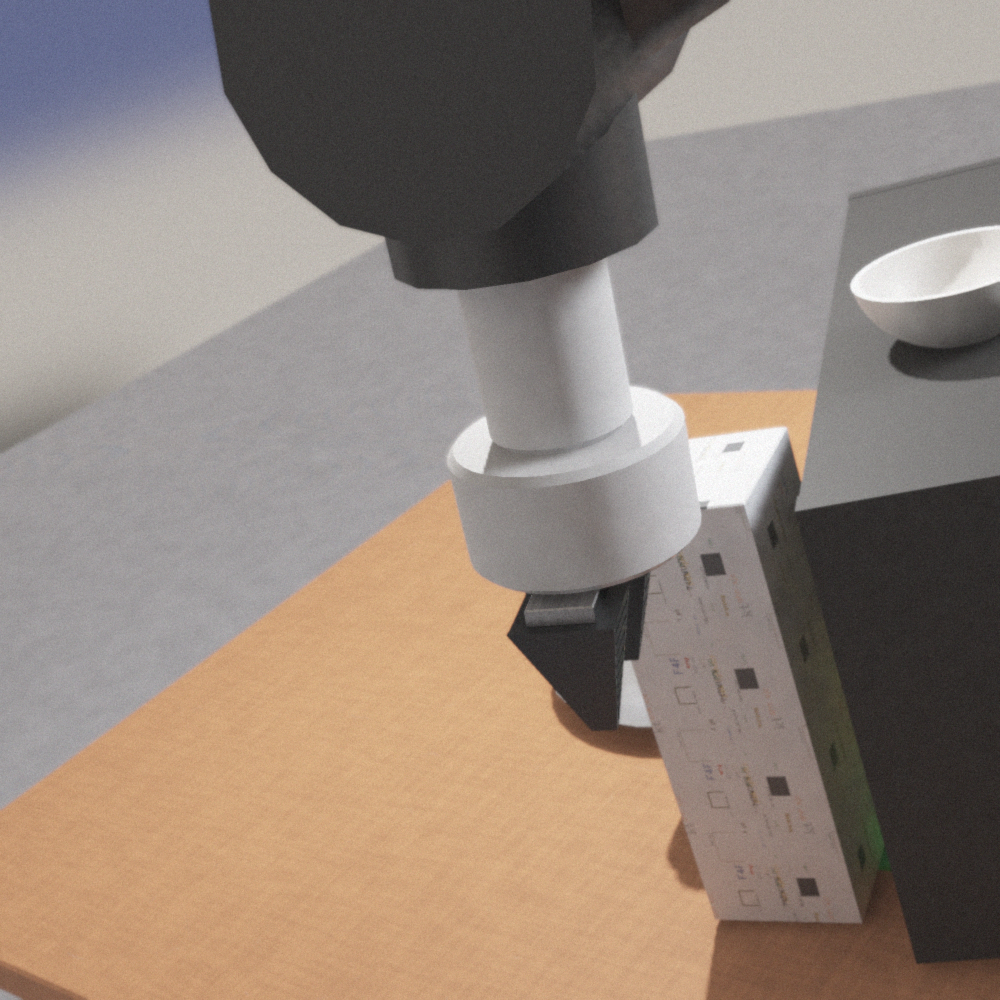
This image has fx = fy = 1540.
Find the distance between the box seen at column 756, row 700 and the bowl seen at column 932, row 277. Use a full sentence.
Taking depth into account, the box seen at column 756, row 700 and the bowl seen at column 932, row 277 are 21.3 cm apart.
What distance is there between the spot at column 954, row 720 and the spot at column 924, row 926? Use a full sentence.
The vector from the spot at column 954, row 720 to the spot at column 924, row 926 has a length of 10.1 cm.
Which lies at a shorter distance from the camera: the spot at column 924, row 926 or the spot at column 306, row 854? Use a full sentence.
Weighing the spot at column 924, row 926 against the spot at column 306, row 854 for camera distance, the nearer is the spot at column 924, row 926.
What's the camera-distance offset of the bowl seen at column 932, row 277 beyond the spot at column 289, row 10? Use a full sentence.
Along the optical axis, the bowl seen at column 932, row 277 is offset behind the spot at column 289, row 10 by 31.0 cm.
Work out how far the box seen at column 756, row 700 is from the camera's viewpoint. Use a full sentence.
The picture puts the box seen at column 756, row 700 at a depth of 63.2 cm.
Depth of the spot at column 683, row 664 from the viewer? Use a full sentence.
Judging by eye, the spot at column 683, row 664 is 63.8 cm from the camera.
Can you tell if the spot at column 558, row 708 is closer to the camera than the spot at column 954, row 720? (yes/no)
no
Tell me how far into the scene the spot at column 137, row 426 sits, measured from the camera. Use a full sentence.
Judging by eye, the spot at column 137, row 426 is 485.0 cm from the camera.
